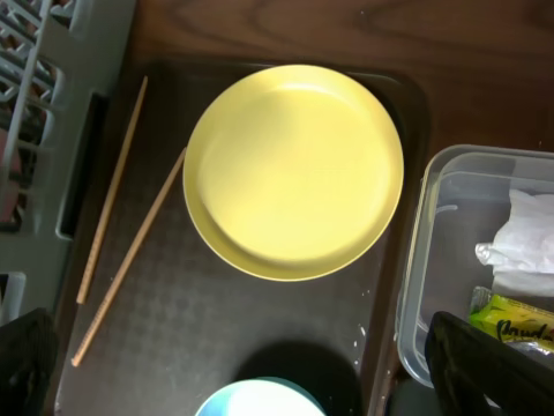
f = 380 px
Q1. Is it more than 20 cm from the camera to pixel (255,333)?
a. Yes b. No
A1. a

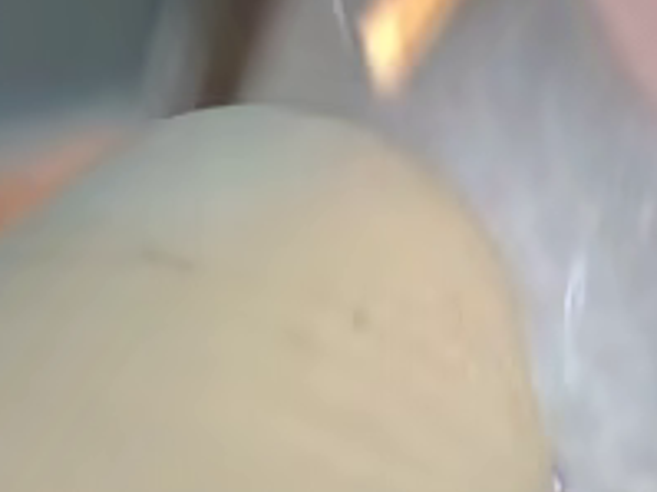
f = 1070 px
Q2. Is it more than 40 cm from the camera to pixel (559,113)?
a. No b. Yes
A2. a

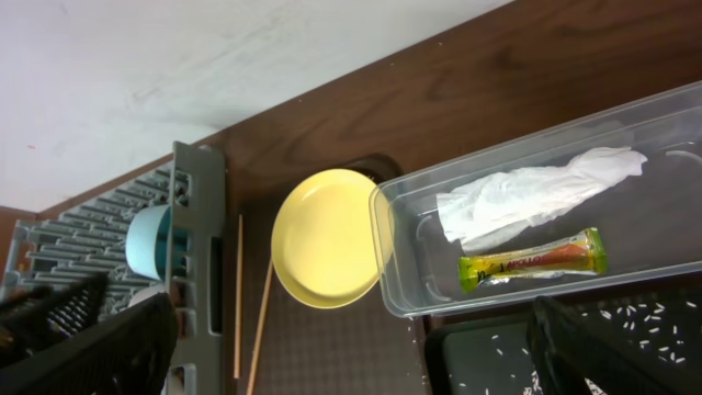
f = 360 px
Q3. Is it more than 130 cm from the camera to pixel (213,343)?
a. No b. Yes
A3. a

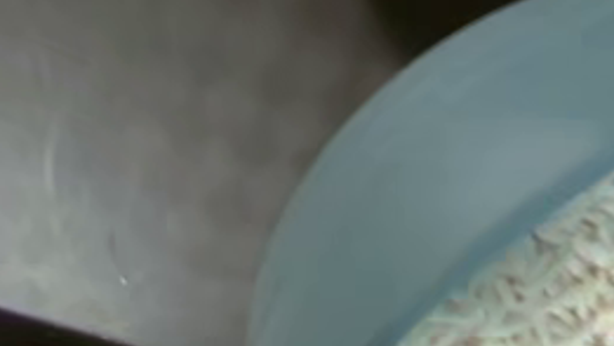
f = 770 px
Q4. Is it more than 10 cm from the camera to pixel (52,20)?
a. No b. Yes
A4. b

